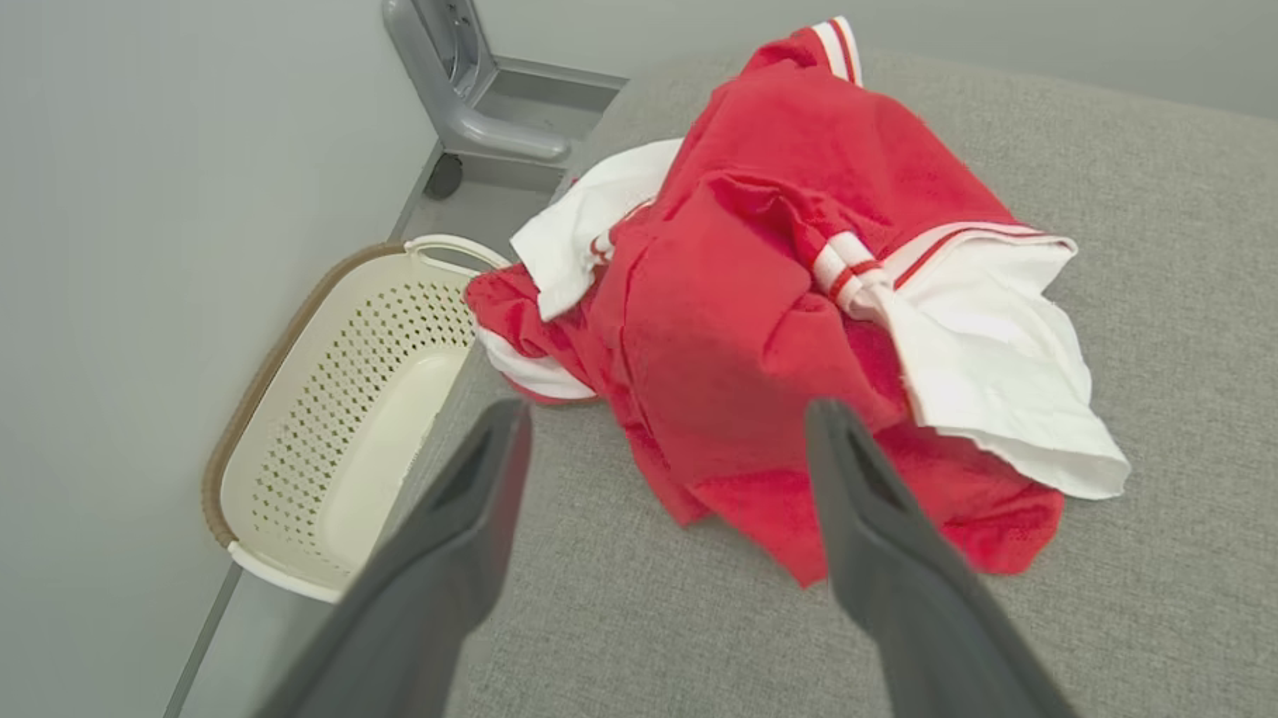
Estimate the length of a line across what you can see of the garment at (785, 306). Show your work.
Actual size ≈ 24.7 cm
Edges: (628, 153), (1036, 551)
Size in pixels = √((1036 - 628)² + (551 - 153)²) = 570 px
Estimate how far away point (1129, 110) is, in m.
0.38
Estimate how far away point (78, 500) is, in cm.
44.2
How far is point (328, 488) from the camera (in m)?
0.64
